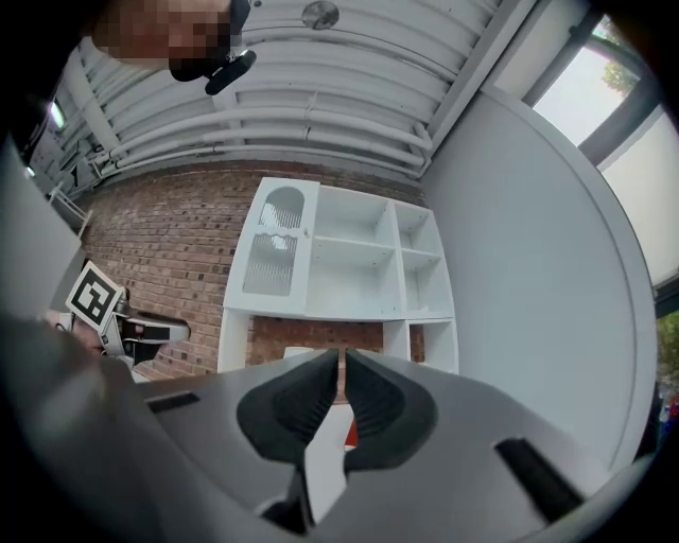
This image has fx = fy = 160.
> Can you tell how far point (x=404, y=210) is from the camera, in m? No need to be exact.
0.91 metres.
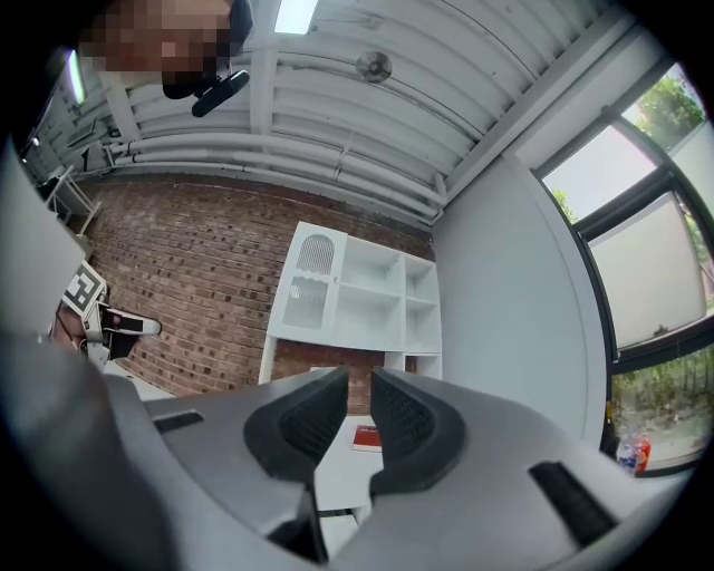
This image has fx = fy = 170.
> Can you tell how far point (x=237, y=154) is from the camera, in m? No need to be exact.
1.03 metres.
